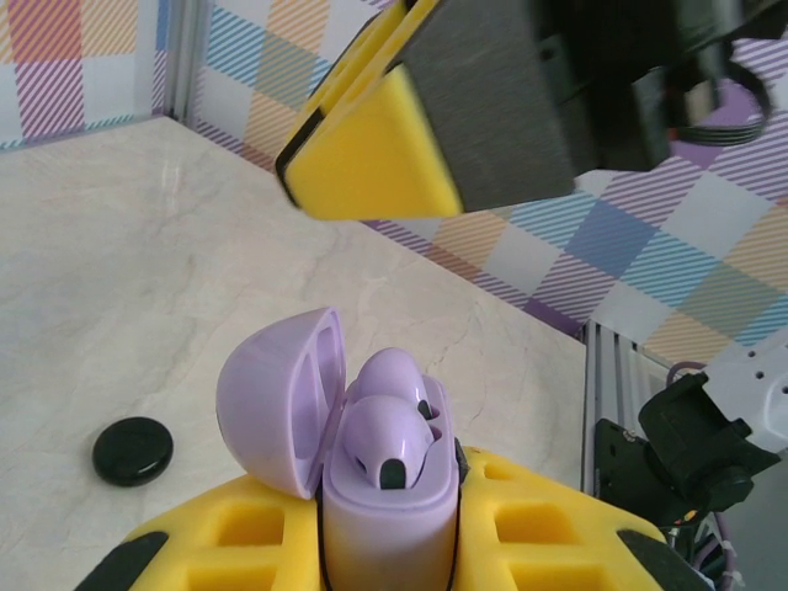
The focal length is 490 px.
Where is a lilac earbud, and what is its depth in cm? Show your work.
Position in the image: (387, 440)
Edges: (388, 395), (388, 488)
Size in pixels = 488 − 395 = 93 px
True size ≈ 1.3 cm
Depth = focal length × true size / size in pixels = 490 × 1.3 / 93 = 6.8 cm
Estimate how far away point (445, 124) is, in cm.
10.4
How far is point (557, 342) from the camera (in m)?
0.642
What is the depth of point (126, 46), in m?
0.655
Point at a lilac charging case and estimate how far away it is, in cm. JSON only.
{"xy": [283, 400], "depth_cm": 6.3}
